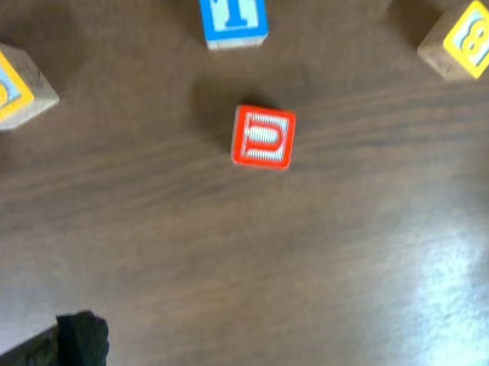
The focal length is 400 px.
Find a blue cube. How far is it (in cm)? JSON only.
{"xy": [234, 12], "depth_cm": 19.1}
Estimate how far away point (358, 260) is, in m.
0.265
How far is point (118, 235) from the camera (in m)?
0.232
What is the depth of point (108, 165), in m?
0.223
